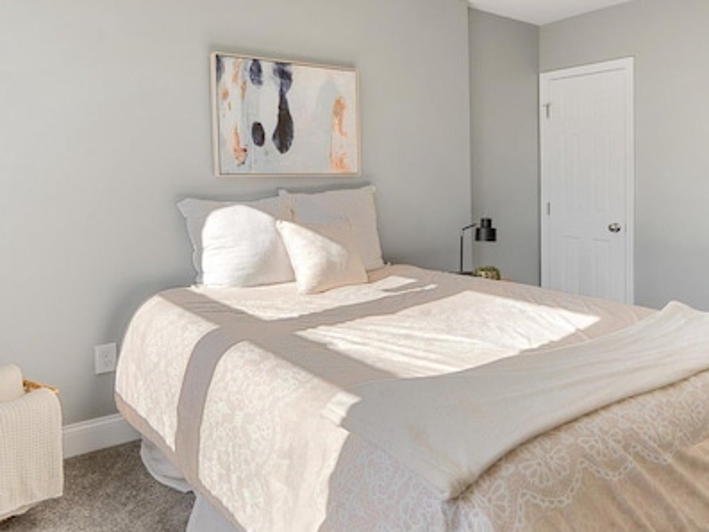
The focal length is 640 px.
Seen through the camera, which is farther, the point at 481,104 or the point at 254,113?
the point at 481,104

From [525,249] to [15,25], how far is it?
11.3 feet

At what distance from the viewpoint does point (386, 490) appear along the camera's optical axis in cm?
120

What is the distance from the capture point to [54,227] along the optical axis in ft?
9.18

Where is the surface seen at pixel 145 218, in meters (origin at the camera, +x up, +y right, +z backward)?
(0.22, -0.96, -3.01)

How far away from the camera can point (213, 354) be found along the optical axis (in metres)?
2.03

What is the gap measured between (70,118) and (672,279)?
358 centimetres

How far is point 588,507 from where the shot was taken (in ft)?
3.93

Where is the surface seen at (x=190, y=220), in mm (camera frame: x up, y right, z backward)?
(212, -754, -2998)

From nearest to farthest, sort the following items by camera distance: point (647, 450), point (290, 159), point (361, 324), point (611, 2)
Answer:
point (647, 450) < point (361, 324) < point (290, 159) < point (611, 2)

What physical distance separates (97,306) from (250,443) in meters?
1.57

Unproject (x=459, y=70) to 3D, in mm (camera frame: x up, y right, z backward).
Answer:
(1261, 683, -4047)

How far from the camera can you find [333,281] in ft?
9.36

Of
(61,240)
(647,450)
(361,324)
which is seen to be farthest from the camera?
(61,240)

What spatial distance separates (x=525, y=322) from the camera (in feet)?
7.06

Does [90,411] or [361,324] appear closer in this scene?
[361,324]

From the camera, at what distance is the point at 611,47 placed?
13.8ft

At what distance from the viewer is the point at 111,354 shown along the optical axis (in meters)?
2.98

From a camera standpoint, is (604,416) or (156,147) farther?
(156,147)

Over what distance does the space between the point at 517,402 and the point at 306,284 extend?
62.0 inches

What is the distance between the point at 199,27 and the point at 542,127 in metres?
2.66

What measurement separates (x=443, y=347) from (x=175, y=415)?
931mm

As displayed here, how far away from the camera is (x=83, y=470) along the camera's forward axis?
2.75 m
